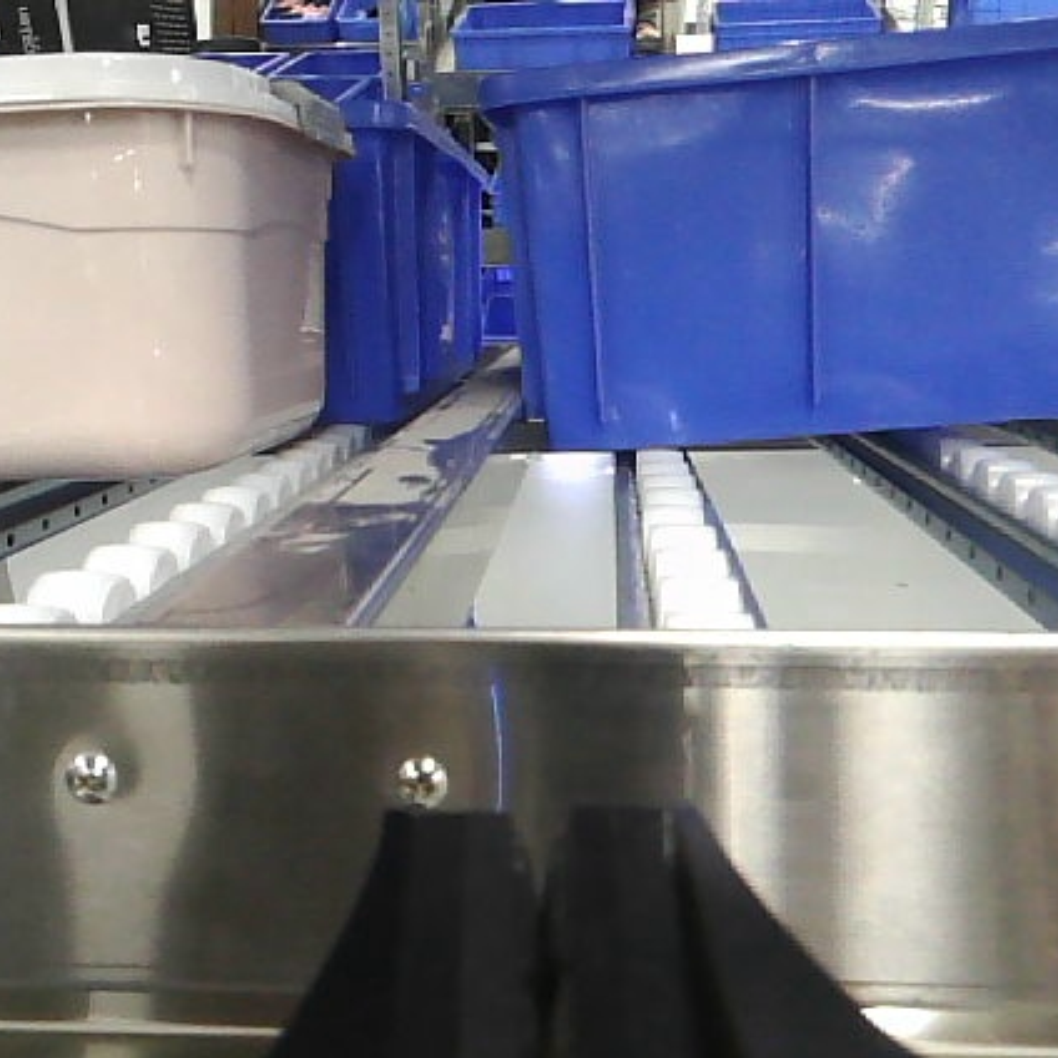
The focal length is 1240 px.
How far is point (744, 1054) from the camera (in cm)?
7.7
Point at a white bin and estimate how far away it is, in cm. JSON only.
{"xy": [16, 268], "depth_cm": 44.5}
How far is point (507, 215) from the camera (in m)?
0.572
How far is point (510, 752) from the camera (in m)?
0.206
